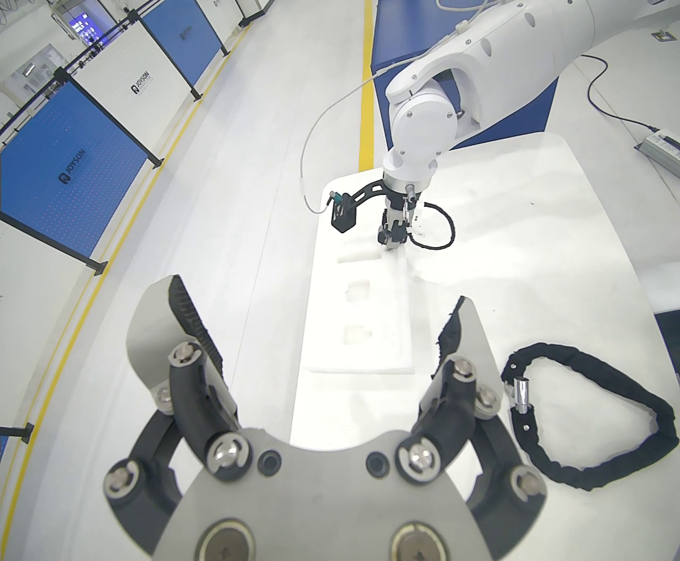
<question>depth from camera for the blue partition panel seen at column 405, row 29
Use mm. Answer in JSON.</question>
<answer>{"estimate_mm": 620}</answer>
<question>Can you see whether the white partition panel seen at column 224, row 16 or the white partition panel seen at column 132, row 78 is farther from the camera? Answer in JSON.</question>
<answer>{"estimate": "white partition panel seen at column 224, row 16"}</answer>
